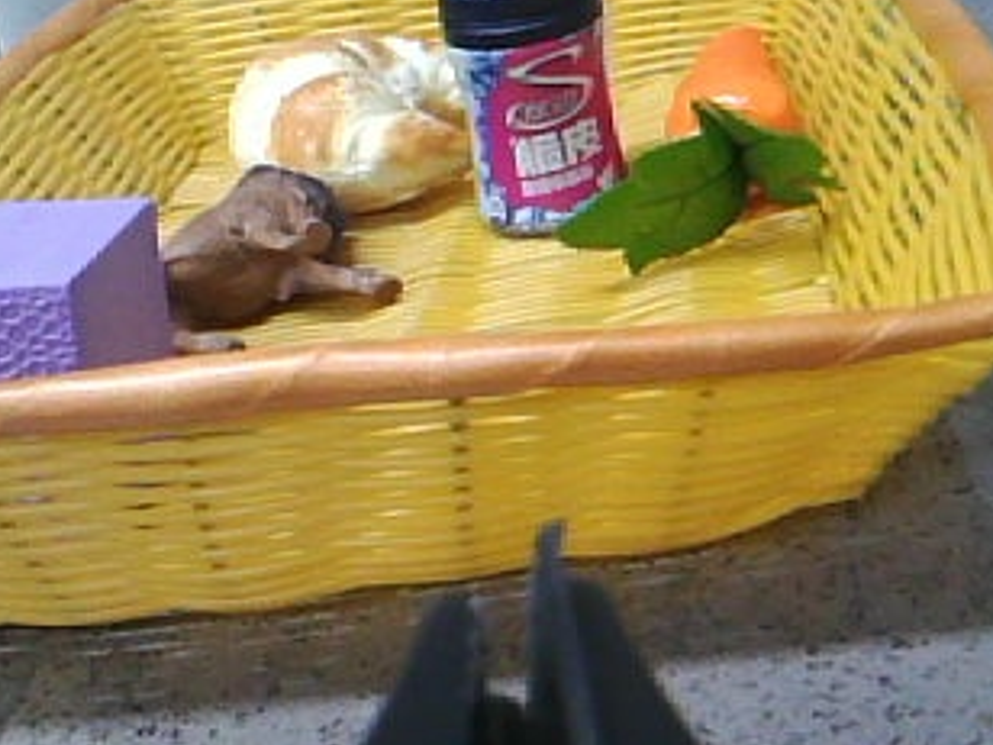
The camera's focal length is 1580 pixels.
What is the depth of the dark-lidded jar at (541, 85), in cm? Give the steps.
Physical size ≈ 4.2 cm
Endpoints: (467, 101), (606, 73)
Size in the image = √((606 − 467)² + (101 − 73)²) = 142 px
Depth = focal length × physical size ÷ size in the image = 1580 × 4.2 ÷ 142 = 46.7 cm
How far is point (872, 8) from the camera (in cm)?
45.1
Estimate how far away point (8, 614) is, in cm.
30.1
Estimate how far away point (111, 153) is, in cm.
54.6
